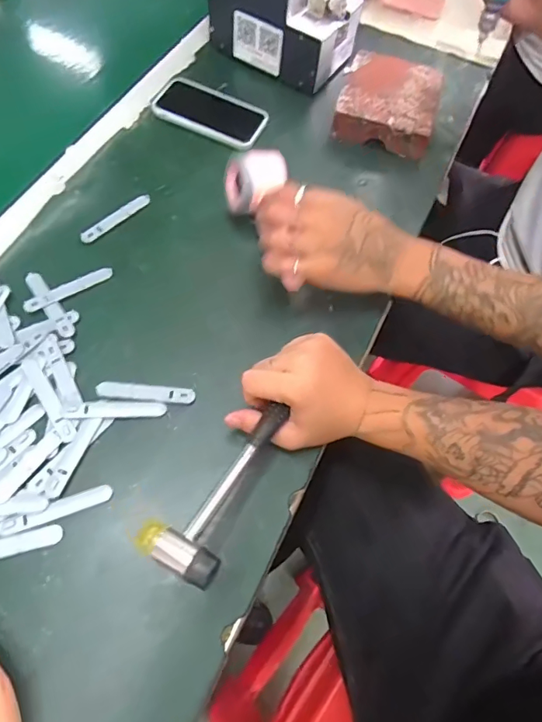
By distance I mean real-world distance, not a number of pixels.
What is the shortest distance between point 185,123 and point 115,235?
0.201m

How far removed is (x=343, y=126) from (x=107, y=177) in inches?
12.31

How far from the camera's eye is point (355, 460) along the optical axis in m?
0.532

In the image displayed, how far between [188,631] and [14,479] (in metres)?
0.198

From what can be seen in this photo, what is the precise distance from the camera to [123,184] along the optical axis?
22.29 inches

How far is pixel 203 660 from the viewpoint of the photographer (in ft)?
1.218

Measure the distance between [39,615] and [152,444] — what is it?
16.0 cm

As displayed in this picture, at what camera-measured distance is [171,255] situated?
538 millimetres

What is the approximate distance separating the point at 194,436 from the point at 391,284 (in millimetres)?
242

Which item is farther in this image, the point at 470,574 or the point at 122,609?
the point at 470,574

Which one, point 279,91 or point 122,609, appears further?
point 279,91

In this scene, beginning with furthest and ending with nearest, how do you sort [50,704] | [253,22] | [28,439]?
[253,22] > [28,439] > [50,704]

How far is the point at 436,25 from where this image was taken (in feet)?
2.515

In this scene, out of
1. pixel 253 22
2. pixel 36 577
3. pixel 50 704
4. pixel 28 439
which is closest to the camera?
pixel 50 704

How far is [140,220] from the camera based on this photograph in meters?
0.550

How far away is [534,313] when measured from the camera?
440mm

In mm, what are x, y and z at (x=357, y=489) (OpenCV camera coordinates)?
(97, 144, 525)

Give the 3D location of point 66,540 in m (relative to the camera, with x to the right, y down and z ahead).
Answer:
(-0.175, 0.153, 0.399)

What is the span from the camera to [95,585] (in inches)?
15.24

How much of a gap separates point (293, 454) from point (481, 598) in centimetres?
22.6

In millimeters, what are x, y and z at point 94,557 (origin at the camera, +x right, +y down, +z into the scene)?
(-149, 166, 395)

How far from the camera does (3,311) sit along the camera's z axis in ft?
1.579

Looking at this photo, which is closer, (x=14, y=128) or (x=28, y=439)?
(x=28, y=439)
